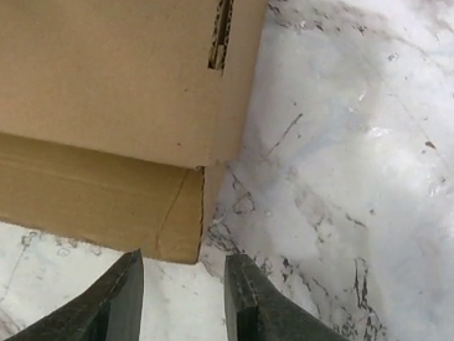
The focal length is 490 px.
Question: Camera-to-plain brown cardboard box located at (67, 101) range?
Answer: 16.1 centimetres

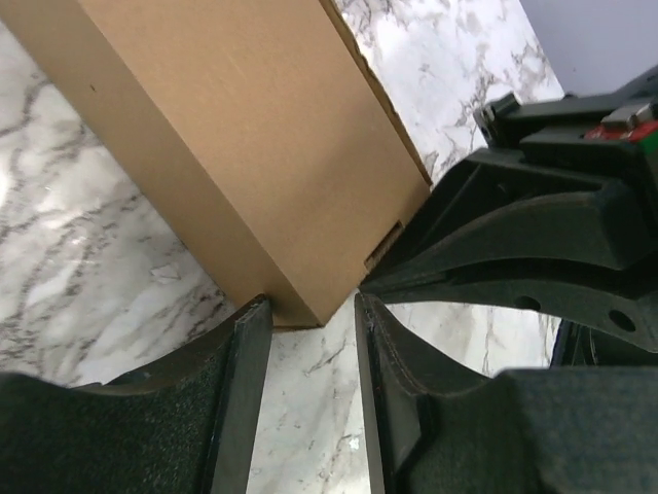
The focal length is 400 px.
Question: Camera-to-plain brown cardboard box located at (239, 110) range?
Answer: 13.1 centimetres

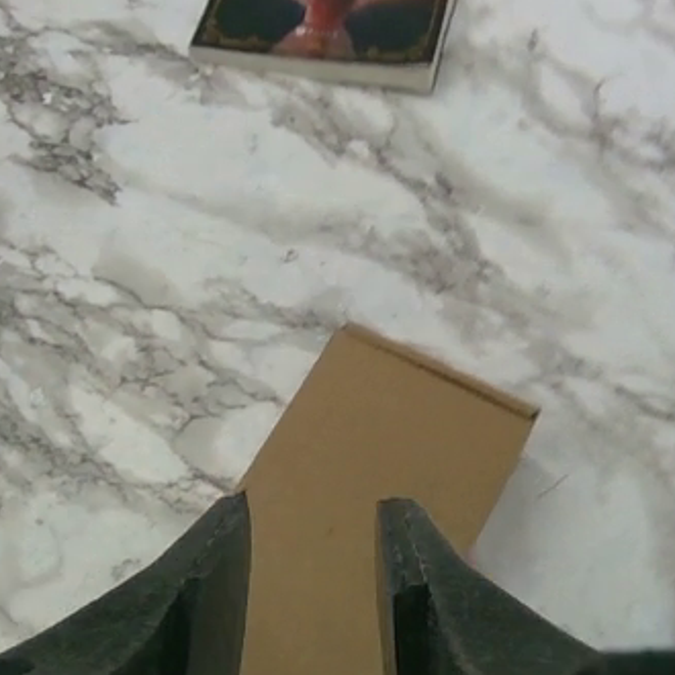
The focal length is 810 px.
Question: Camera-to-plain brown cardboard box located at (383, 420) range?
Answer: 32.9 centimetres

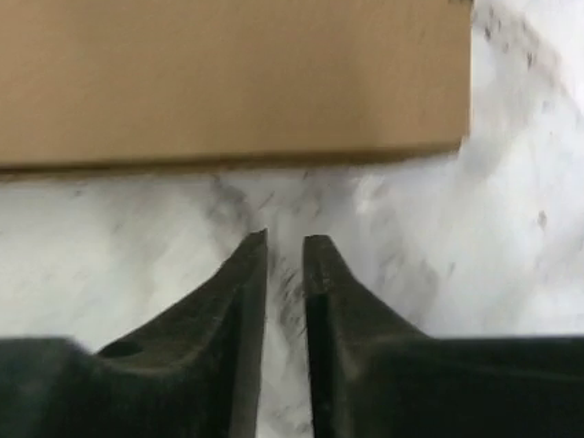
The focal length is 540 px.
Question: Camera-to-plain brown cardboard box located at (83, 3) range?
Answer: 11.0 centimetres

